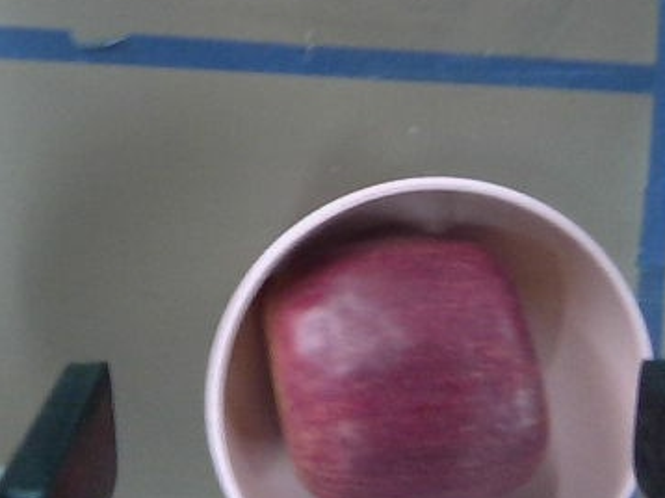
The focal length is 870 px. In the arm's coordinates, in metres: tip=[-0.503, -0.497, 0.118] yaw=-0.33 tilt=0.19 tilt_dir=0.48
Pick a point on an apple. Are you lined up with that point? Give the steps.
Apple: at (402, 361)
Where the gripper would land: (329, 331)
Offset right in the picture ≈ 0.017 m
Offset up in the picture ≈ -0.008 m
Picture right, in the arm's axes = (cos(yaw), sin(yaw)) = (cos(-0.33), sin(-0.33)) = (0.946, -0.324)
Picture up, in the arm's axes = (-sin(yaw), cos(yaw)) = (0.324, 0.946)
Move = offset right × picture right + offset up × picture up = 0.017 × (0.946, -0.324) + (-0.008) × (0.324, 0.946) = (0.013, -0.013) m
New position = tip + move = (-0.503, -0.497) + (0.013, -0.013) = (-0.490, -0.510) m
Distance to move = √(0.013² + (-0.013)²) = 0.018 m
Lined up (within 0.02 m)? 0.018 < 0.02, so yes
